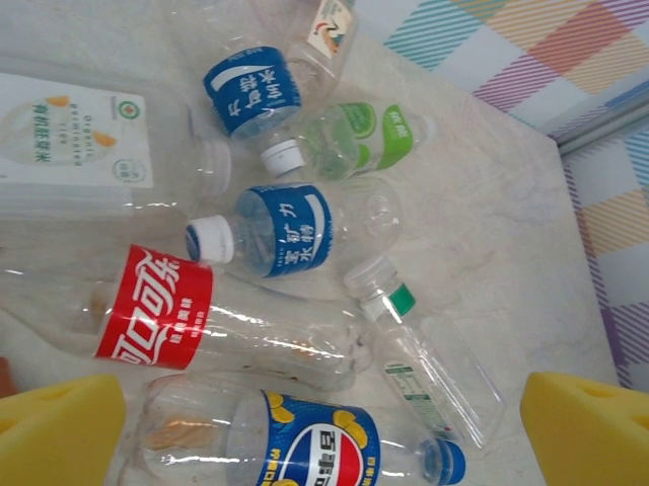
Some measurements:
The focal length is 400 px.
Q1. In a Cartesian frame with y pointing up over the image, would subtracting the y of the blue-labelled bottle located at column 284, row 231 from the y of the Pepsi-labelled bottle located at column 314, row 440 give a positive or negative number?
A1. negative

Q2. Plotting raw top-origin pixel (x, y) centers on a standard y-up chart, which point sits nearer the chart's bottom, the blue-labelled bottle located at column 284, row 231 or the Pepsi-labelled bottle located at column 314, row 440?
A2. the blue-labelled bottle

